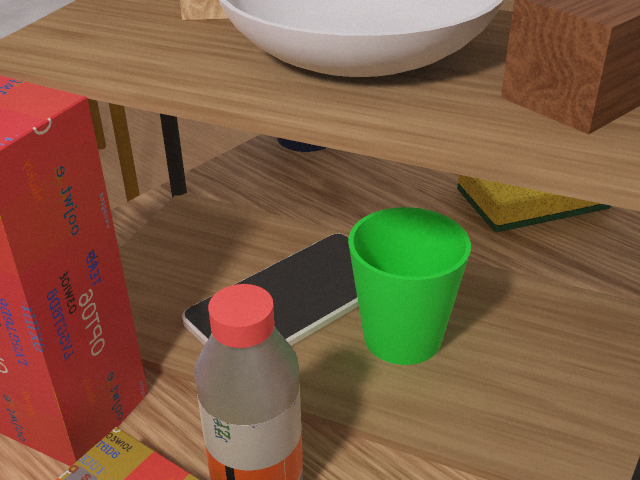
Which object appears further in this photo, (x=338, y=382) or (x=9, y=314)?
(x=338, y=382)

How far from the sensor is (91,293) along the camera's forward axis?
16.36 inches

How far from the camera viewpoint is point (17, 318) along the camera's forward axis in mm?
385

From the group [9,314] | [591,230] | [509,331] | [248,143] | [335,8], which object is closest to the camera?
[9,314]

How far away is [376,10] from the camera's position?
0.460m

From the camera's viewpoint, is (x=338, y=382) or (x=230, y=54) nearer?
(x=230, y=54)

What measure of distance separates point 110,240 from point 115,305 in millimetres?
42

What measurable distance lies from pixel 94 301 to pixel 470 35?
9.36 inches

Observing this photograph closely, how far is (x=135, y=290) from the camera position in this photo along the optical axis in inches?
22.33

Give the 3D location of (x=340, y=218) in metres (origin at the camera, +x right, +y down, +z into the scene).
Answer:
(0.017, -0.018, 0.650)

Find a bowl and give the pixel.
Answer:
(360, 18)

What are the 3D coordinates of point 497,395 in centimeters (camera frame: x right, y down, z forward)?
(11.0, 9.6, 48.2)

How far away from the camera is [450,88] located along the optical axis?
0.390m

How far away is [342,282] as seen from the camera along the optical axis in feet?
1.834

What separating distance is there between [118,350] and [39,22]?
0.201 m

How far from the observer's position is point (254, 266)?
58.8cm

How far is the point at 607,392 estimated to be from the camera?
48.3 centimetres

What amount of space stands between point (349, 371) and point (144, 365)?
135 millimetres
